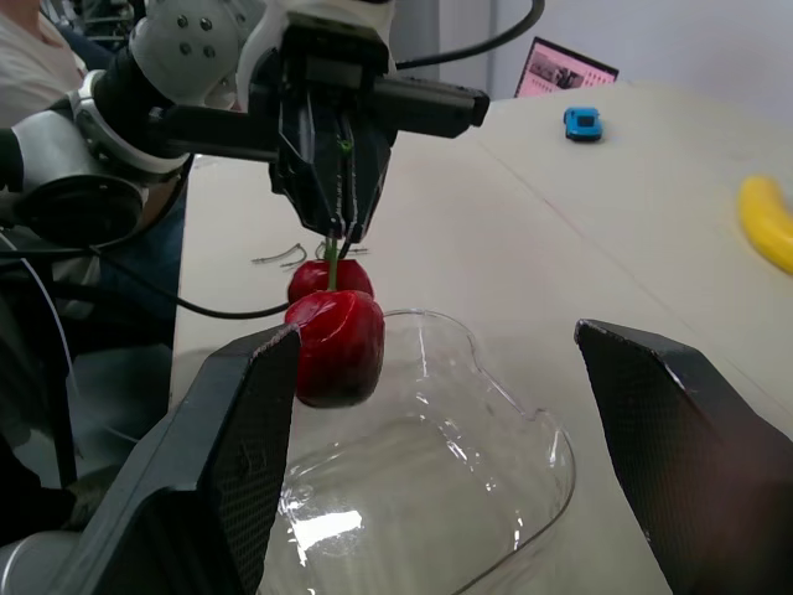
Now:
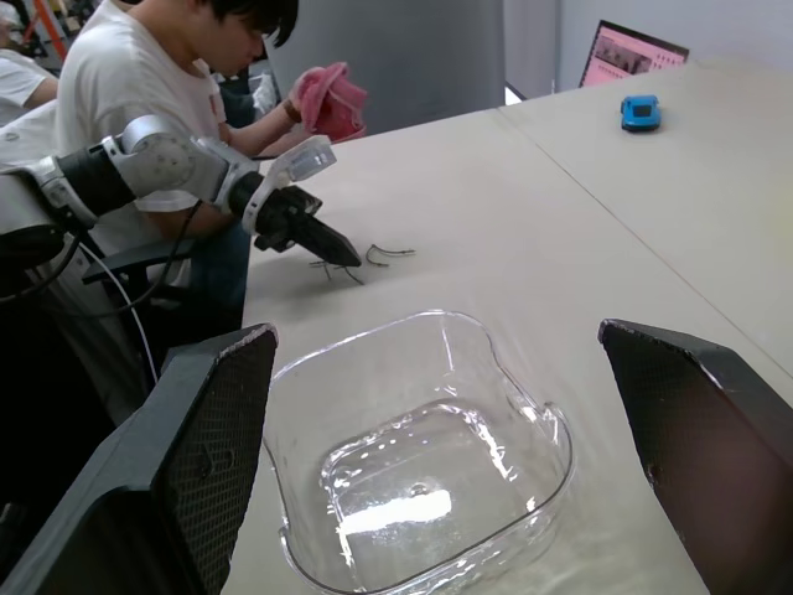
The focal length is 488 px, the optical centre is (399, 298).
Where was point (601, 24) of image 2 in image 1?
[535, 40]
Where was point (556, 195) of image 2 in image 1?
[510, 197]
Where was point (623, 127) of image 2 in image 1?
[568, 135]
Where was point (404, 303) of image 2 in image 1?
hidden
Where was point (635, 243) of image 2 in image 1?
[591, 247]
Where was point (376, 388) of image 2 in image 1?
hidden
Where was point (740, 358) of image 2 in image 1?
on the gripper
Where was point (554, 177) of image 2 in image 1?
[506, 180]
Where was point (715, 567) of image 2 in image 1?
on the gripper
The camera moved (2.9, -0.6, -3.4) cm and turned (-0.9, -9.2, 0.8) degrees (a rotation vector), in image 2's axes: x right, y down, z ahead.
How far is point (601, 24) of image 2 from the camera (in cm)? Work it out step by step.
Same point in image 1: (535, 40)
Lens distortion: small
Without the rotation = (535, 40) rotated by (0.9, 9.2, -0.8) degrees = (622, 11)
Parallax in x = 622 - 601 = 21 px
Pixels from centre = 622 - 399 = 223 px
Depth = (focal length × move right - pixels from centre × move ahead) / parallax = (488 × 2.9 - 223 × (-3.4)) / 21 = (1415.2 - (-758.2)) / 21 = 2173.4 / 21 = 103.5 cm
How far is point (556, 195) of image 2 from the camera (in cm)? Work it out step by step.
Same point in image 1: (510, 197)
Lens distortion: small
Without the rotation = (510, 197) rotated by (0.9, 9.2, -0.8) degrees = (595, 181)
Parallax in x = 595 - 556 = 39 px
Pixels from centre = 595 - 399 = 196 px
Depth = (focal length × move right - pixels from centre × move ahead) / parallax = (488 × 2.9 - 196 × (-3.4)) / 39 = (1415.2 - (-666.4)) / 39 = 2081.6 / 39 = 53.4 cm
